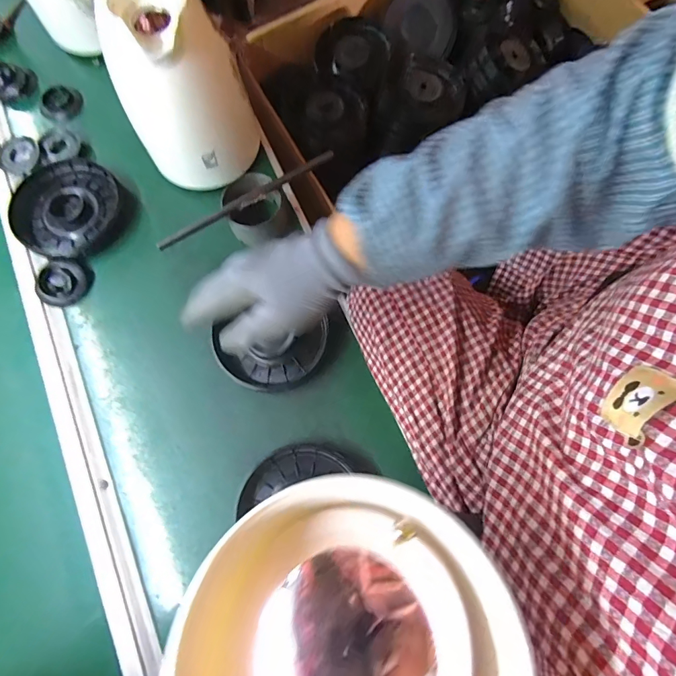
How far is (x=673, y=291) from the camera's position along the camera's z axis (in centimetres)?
21.5

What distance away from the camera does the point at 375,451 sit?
47.3 centimetres

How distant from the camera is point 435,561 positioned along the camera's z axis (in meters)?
0.219

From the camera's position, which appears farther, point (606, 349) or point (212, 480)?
point (212, 480)

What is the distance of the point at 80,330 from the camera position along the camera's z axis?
49.7cm

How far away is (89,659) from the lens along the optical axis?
0.425 meters

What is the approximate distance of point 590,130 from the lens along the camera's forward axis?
0.753ft

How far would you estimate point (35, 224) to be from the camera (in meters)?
0.531

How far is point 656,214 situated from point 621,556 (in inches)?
7.85

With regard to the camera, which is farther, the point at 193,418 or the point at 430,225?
the point at 193,418

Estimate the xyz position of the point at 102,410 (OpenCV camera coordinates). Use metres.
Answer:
(-0.277, 0.085, 0.474)

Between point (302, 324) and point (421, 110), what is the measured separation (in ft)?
1.764

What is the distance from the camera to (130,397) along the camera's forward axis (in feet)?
1.572

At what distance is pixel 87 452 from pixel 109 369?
0.097 m

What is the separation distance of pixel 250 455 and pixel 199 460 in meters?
0.057

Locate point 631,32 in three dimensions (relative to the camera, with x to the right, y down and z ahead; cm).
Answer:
(16.8, -17.5, 23.0)

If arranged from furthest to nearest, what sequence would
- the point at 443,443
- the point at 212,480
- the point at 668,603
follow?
the point at 212,480
the point at 443,443
the point at 668,603

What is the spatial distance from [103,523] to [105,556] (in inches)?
1.31

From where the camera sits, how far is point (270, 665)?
205mm

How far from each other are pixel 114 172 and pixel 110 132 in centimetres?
7.2

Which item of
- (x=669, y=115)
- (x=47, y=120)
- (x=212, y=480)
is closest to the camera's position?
(x=669, y=115)

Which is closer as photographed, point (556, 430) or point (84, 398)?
point (556, 430)

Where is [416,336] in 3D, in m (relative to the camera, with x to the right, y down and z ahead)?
(0.083, -0.002, 0.422)
